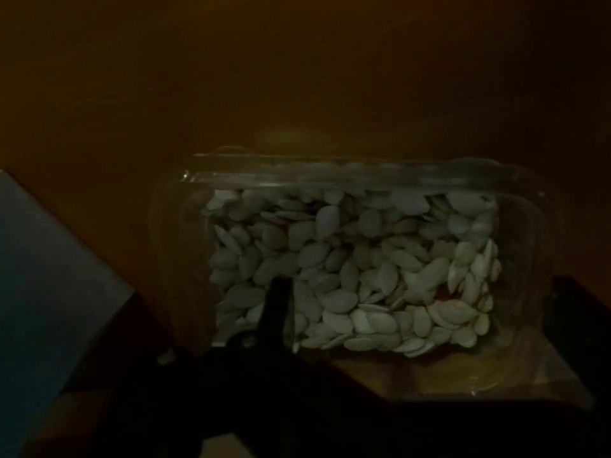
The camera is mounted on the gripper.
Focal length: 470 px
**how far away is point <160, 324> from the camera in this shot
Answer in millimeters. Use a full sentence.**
The distance from the camera to point <160, 324> is 336 millimeters.

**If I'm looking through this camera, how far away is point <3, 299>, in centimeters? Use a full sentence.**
The estimated depth of point <3, 299> from the camera is 25.2 centimeters.

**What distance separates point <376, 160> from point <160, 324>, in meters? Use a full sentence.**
Measured in 3D, the distance from point <376, 160> to point <160, 324> is 0.194 meters.

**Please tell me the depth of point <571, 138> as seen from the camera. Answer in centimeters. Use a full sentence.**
The distance from the camera to point <571, 138> is 23.1 centimeters.

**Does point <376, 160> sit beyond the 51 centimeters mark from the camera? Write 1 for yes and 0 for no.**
0

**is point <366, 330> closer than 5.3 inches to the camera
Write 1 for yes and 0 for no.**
0

